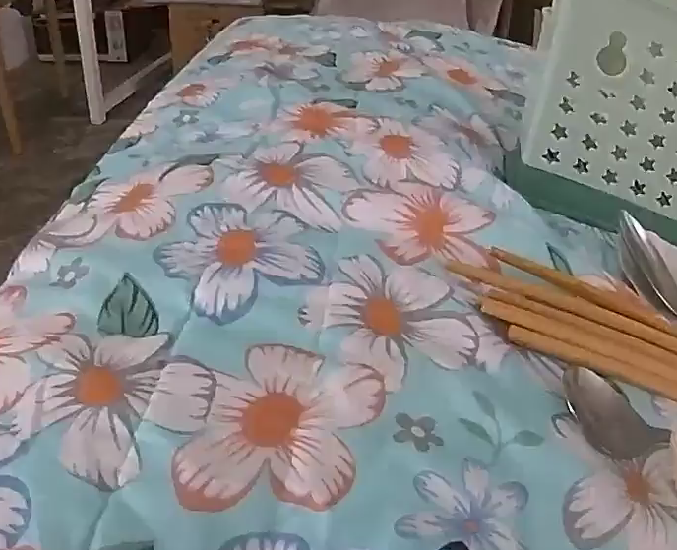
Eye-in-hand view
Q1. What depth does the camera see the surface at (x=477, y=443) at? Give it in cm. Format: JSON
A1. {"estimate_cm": 19.8}

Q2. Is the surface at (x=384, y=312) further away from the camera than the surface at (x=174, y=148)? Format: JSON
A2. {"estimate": false}

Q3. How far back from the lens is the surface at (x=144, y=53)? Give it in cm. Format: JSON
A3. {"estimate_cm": 182.9}

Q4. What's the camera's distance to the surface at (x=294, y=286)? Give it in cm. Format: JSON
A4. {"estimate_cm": 23.9}

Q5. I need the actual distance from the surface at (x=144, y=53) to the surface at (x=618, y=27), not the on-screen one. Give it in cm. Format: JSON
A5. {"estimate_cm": 183.2}

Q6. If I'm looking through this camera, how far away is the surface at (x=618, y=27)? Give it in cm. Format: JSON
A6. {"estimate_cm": 27.0}

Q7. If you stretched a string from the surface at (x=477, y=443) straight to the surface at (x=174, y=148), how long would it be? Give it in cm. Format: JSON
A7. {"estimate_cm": 23.2}

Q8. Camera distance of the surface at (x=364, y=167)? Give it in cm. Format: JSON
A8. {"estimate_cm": 30.9}

